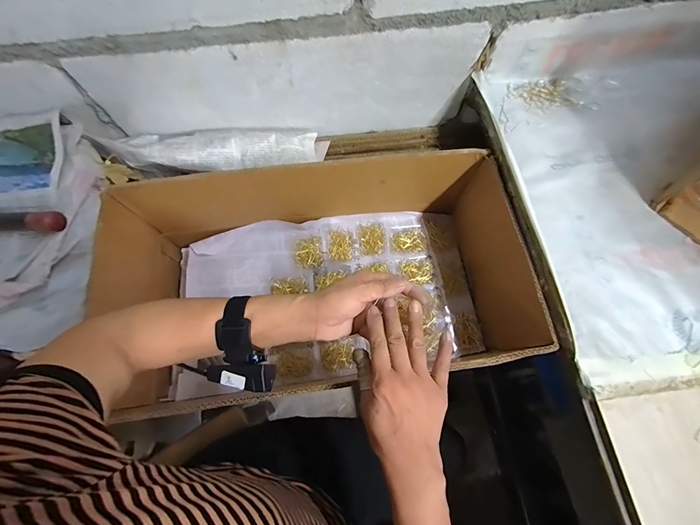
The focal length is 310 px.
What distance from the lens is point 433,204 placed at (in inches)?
25.26

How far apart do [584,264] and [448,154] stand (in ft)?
0.820

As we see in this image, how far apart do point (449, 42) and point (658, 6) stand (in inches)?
12.03

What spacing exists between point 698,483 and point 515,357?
0.219 metres

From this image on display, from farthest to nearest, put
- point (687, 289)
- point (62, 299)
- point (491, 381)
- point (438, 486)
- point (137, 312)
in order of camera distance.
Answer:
point (491, 381), point (62, 299), point (687, 289), point (137, 312), point (438, 486)

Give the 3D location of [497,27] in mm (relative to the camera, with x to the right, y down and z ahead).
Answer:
(211, -337, 444)

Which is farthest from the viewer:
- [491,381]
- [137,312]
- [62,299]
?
[491,381]

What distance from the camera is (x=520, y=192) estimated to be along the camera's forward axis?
1.496 ft

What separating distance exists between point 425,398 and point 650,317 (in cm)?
32.8

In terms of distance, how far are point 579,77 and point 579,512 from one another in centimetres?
94.1

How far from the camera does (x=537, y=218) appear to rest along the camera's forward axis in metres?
0.442

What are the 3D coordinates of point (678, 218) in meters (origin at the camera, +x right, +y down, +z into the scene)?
(0.471, -0.062, 0.445)

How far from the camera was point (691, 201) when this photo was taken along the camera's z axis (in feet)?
1.429

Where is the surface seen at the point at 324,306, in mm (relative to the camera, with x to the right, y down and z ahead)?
(-26, 46, 324)

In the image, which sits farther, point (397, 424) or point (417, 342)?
point (417, 342)

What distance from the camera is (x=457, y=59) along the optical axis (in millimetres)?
485

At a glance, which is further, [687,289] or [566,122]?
[566,122]

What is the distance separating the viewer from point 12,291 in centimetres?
38.2

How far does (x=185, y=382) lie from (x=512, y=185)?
0.615 metres

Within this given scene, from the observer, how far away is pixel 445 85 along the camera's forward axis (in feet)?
1.739

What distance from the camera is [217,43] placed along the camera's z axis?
0.415m

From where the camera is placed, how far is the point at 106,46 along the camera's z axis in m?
0.401

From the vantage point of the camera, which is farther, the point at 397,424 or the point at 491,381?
the point at 491,381
